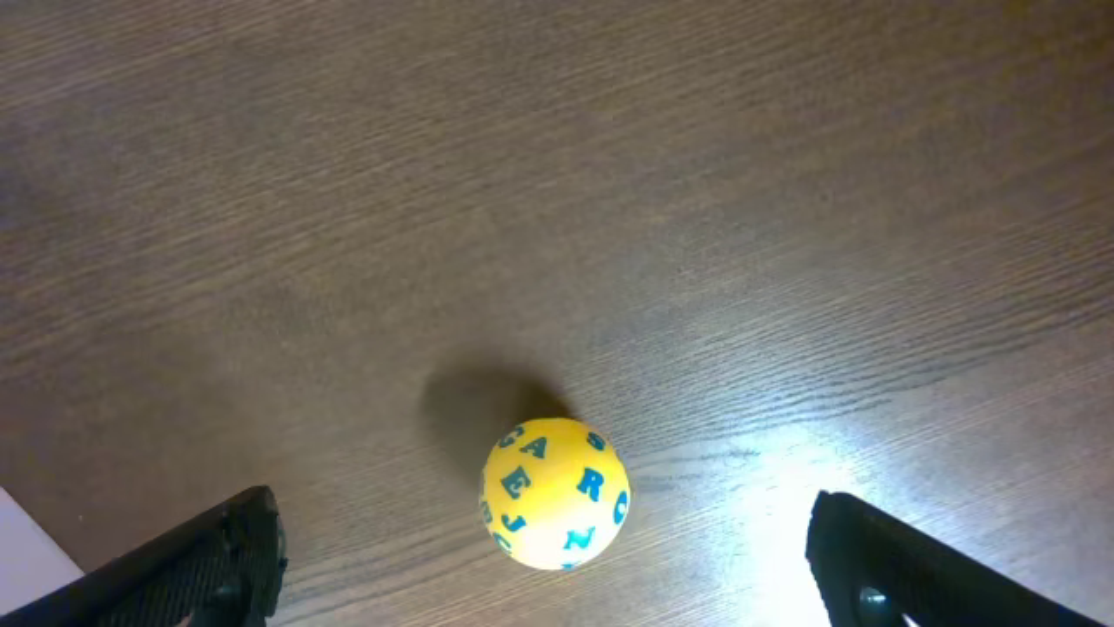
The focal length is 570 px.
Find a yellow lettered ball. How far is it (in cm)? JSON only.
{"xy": [554, 486], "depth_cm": 22.8}
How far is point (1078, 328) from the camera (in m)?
0.308
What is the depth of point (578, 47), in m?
0.259
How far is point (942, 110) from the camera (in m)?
0.281
